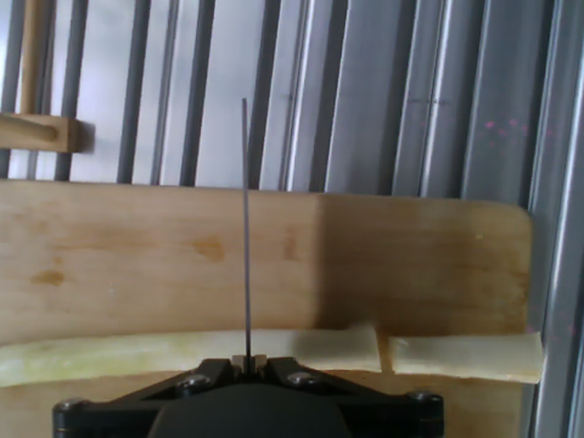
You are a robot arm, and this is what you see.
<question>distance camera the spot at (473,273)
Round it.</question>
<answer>I'd estimate 0.32 metres.</answer>
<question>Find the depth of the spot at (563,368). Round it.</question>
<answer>Its depth is about 0.33 metres.</answer>
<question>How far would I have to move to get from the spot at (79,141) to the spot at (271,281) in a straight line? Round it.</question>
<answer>They're about 0.15 metres apart.</answer>
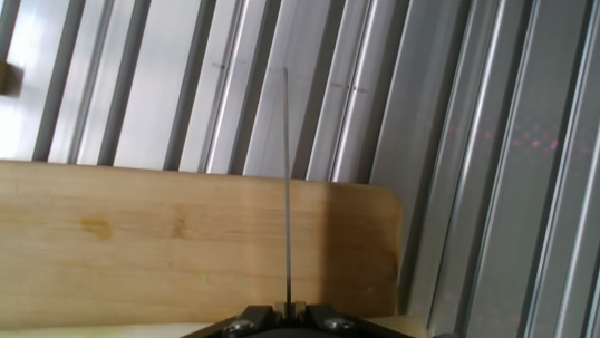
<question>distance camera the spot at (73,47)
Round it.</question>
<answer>I'd estimate 0.31 metres.</answer>
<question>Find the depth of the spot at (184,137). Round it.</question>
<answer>Its depth is about 0.31 metres.</answer>
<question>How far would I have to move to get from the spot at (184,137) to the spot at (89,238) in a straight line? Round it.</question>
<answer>They're about 0.08 metres apart.</answer>
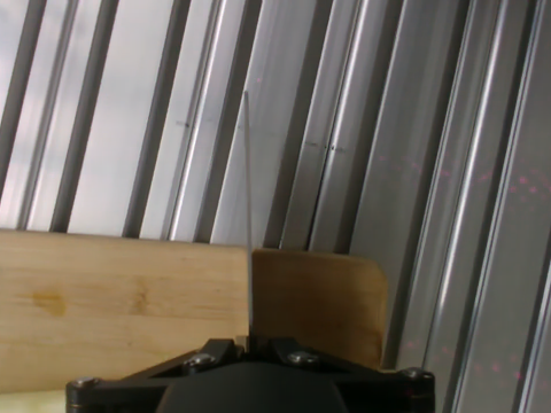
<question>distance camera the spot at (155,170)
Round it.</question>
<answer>I'd estimate 0.29 metres.</answer>
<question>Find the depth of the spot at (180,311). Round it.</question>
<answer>Its depth is about 0.28 metres.</answer>
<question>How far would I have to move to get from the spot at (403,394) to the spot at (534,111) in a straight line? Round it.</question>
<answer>They're about 0.24 metres apart.</answer>
